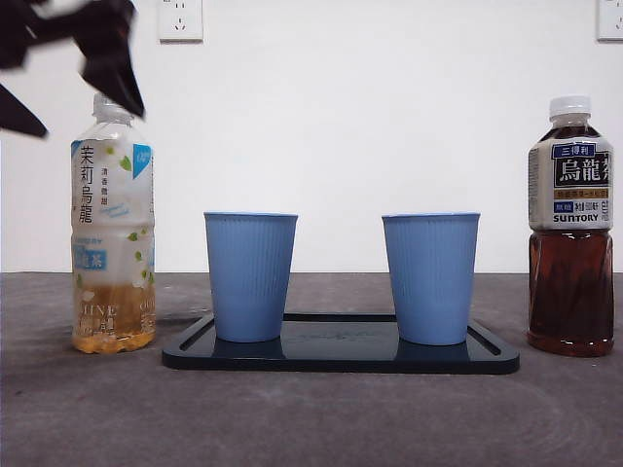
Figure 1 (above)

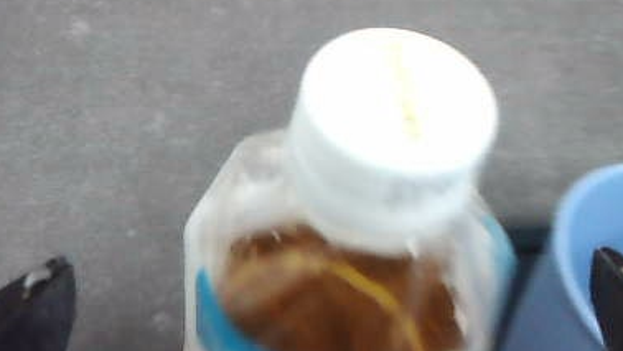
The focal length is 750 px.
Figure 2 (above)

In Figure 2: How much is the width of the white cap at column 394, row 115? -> Somewhere near 3.2cm.
